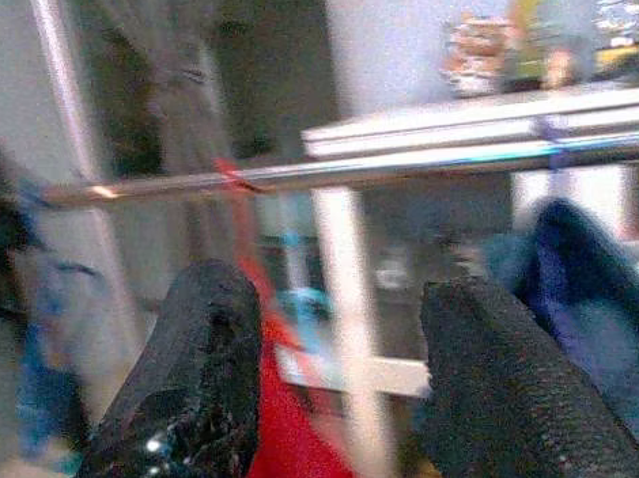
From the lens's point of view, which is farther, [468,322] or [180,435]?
[468,322]

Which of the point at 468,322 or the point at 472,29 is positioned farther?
the point at 472,29

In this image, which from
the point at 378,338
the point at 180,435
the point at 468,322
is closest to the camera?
the point at 180,435

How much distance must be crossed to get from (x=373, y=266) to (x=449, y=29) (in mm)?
460

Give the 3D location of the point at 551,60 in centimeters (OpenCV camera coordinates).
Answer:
(36.7, -28.4, 87.5)

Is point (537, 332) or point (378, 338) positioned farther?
point (378, 338)

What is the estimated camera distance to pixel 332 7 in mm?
1100

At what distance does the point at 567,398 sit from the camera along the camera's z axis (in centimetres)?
6.4

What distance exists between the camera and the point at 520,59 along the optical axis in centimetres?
91.9

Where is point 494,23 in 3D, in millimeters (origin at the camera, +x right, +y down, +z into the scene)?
(297, -368, 936)

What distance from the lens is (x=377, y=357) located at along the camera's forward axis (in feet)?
2.912

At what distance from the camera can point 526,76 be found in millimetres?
912

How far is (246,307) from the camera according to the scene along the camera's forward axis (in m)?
0.084

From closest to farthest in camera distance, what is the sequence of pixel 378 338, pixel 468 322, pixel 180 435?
pixel 180 435, pixel 468 322, pixel 378 338

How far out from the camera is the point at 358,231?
83.7 cm

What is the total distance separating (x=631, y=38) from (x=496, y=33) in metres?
0.202

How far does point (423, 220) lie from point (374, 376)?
26.7cm

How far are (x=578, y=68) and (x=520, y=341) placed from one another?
93.8cm

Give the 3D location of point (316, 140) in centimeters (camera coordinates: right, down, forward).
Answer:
(-0.6, -14.7, 81.1)

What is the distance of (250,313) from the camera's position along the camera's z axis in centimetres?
8.4

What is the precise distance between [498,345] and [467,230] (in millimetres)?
820

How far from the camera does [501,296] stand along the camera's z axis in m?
0.086

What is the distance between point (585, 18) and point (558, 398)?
3.263 ft
